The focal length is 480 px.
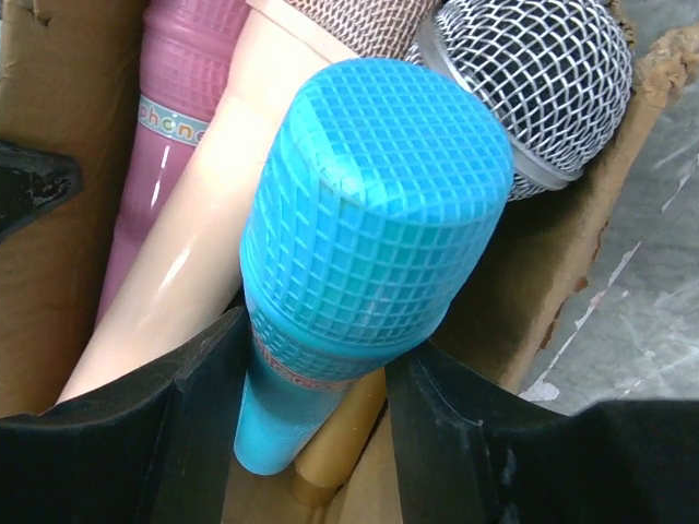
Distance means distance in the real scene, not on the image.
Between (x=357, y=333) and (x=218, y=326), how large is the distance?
4.8cm

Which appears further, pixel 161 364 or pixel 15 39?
pixel 15 39

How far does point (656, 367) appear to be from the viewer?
233 mm

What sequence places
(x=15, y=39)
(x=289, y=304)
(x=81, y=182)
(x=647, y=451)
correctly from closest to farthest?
(x=647, y=451) → (x=289, y=304) → (x=15, y=39) → (x=81, y=182)

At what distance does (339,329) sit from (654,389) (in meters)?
0.214

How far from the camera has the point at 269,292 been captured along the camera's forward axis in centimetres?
9.3

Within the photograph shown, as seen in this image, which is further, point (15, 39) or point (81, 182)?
point (81, 182)

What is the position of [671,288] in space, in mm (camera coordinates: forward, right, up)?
(224, 149, -12)

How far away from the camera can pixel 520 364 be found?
148 millimetres

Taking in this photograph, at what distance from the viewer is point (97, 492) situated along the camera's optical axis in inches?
2.21

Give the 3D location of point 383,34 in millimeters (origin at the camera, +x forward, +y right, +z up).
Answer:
(114, 8, 55)

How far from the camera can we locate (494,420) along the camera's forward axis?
6.6cm

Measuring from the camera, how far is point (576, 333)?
0.242 m

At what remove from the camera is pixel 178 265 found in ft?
0.461

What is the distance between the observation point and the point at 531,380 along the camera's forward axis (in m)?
0.254

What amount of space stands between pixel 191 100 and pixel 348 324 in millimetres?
96

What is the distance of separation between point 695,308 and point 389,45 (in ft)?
0.651
